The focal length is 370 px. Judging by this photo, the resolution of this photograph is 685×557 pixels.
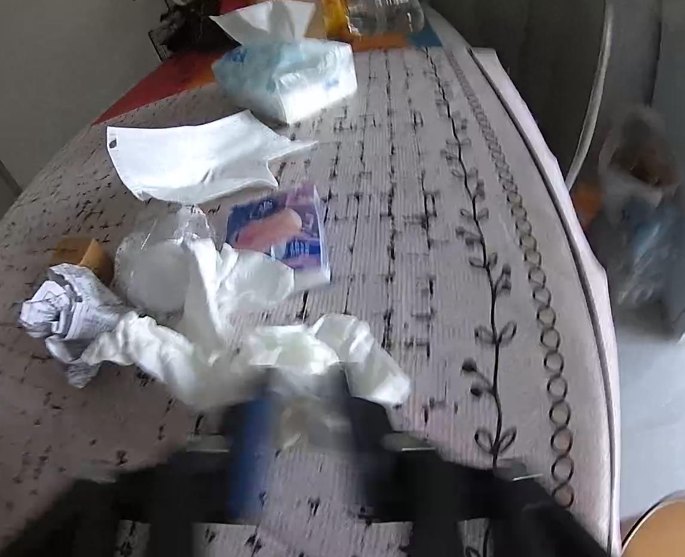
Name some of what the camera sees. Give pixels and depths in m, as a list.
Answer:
- flat white pouch (193, 161): 0.252 m
- small purple-printed packet (282, 229): 0.186 m
- crumpled white plastic wrap (289, 353): 0.123 m
- tissue pack (289, 79): 0.279 m

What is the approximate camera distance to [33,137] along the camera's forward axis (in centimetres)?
100.4

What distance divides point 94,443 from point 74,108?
1308 millimetres

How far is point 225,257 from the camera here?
0.16 m

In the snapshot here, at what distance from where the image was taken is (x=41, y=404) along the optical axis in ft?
0.54

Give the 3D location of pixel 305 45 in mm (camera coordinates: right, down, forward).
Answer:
(-28, -206, 278)

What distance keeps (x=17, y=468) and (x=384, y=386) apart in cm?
22.7

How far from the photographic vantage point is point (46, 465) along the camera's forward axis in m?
0.14

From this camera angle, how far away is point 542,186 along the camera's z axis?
20.8 cm

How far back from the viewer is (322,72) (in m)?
0.29

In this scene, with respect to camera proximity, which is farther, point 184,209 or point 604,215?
point 604,215

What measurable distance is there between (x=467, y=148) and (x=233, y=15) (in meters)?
0.24

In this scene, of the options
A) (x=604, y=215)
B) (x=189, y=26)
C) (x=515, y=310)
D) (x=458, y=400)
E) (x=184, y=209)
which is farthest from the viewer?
(x=604, y=215)

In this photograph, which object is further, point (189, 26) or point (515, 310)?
point (189, 26)

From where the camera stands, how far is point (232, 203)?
0.25 m

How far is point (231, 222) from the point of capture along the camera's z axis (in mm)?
204

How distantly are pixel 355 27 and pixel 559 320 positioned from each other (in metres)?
0.51

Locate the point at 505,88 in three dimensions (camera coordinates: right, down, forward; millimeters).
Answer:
(168, -187, 306)
